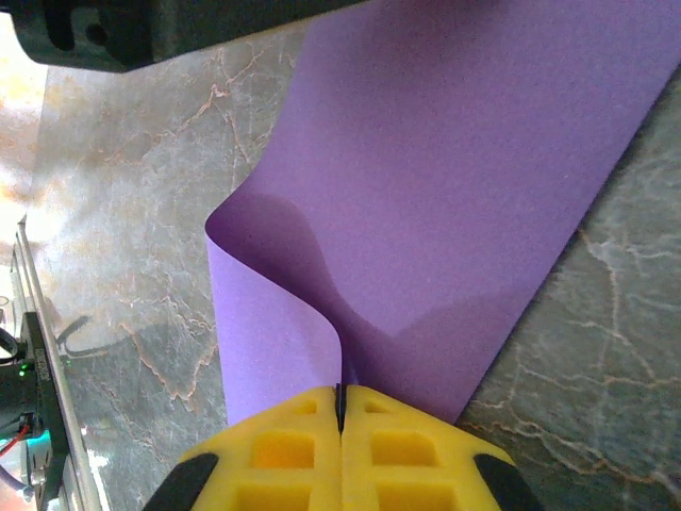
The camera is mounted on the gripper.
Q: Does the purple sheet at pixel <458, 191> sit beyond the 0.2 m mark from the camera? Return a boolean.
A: False
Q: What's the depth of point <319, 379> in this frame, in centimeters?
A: 10.8
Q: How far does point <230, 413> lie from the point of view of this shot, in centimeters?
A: 13.9
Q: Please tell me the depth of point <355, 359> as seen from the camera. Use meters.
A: 0.099
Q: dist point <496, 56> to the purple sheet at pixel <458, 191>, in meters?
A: 0.026
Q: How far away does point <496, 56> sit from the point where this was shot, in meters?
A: 0.078
